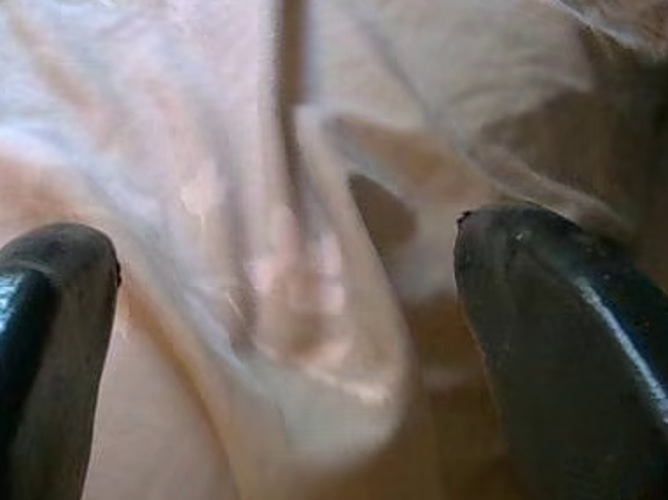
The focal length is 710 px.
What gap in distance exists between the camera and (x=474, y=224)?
102 mm

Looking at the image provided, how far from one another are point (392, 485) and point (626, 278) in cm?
10.7

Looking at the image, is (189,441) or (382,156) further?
(382,156)

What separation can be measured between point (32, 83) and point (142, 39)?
55 millimetres

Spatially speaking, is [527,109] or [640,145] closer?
[527,109]

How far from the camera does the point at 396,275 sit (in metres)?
0.211

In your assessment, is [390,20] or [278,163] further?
[390,20]

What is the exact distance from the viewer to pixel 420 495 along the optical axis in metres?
0.172

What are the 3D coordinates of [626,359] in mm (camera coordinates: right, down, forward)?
(26, 10, 65)

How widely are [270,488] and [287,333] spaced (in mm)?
47

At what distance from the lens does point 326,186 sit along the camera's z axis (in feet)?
0.738

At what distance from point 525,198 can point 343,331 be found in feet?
0.319

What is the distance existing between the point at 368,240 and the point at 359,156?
41 mm

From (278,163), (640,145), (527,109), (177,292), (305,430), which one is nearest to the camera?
(305,430)

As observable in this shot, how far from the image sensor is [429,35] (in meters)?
0.303

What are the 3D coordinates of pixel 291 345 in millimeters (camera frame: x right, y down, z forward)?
(-12, 26, 187)

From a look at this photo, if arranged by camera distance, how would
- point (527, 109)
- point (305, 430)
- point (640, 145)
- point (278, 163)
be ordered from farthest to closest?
point (640, 145)
point (527, 109)
point (278, 163)
point (305, 430)

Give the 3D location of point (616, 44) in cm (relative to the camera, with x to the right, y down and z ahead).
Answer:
(12.2, -8.9, 32.1)

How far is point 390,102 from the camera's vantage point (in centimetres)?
26.2

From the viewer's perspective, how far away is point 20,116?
28.2cm

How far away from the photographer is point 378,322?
191mm

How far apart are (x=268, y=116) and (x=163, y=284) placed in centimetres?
8.7

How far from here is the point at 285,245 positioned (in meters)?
0.213
